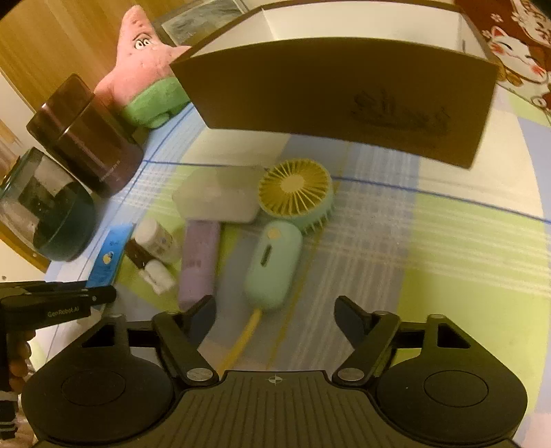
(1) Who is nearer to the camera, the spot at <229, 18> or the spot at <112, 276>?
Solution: The spot at <112, 276>
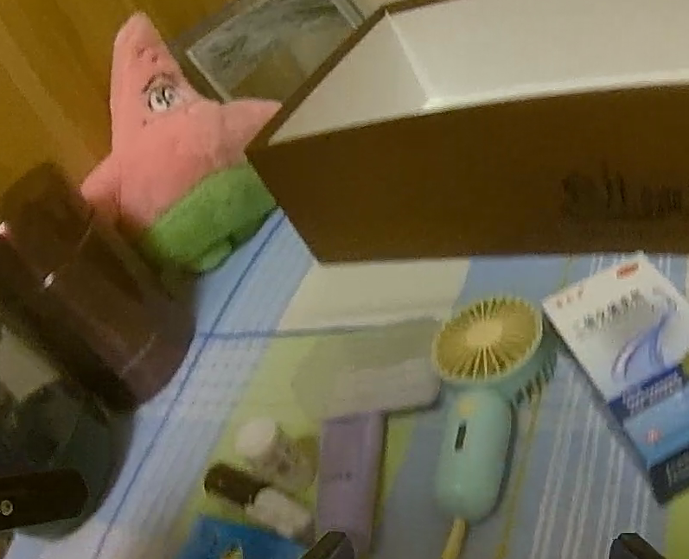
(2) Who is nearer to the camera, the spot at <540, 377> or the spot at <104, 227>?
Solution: The spot at <540, 377>
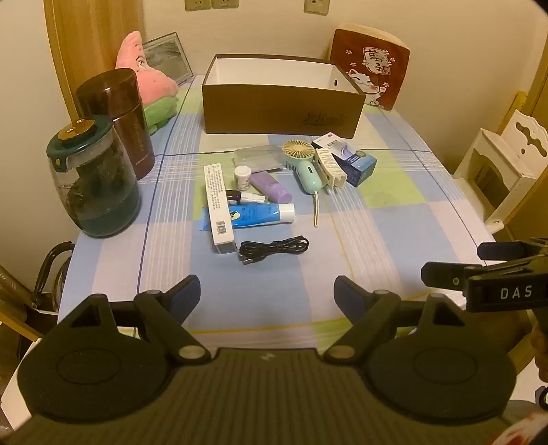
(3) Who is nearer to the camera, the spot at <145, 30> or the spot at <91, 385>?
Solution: The spot at <91, 385>
